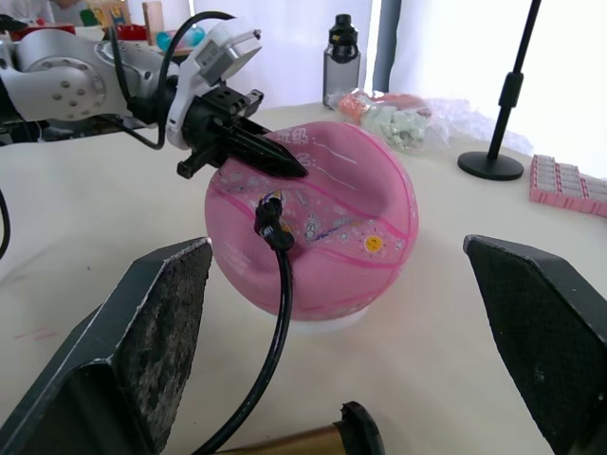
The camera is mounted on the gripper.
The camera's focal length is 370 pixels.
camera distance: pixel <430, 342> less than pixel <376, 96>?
Yes.

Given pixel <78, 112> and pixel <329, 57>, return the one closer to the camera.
Pixel <78, 112>.

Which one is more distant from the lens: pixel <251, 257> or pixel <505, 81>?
Pixel <505, 81>.

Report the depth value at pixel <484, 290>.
9.3 cm.

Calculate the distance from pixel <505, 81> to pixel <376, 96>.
27.5 cm.

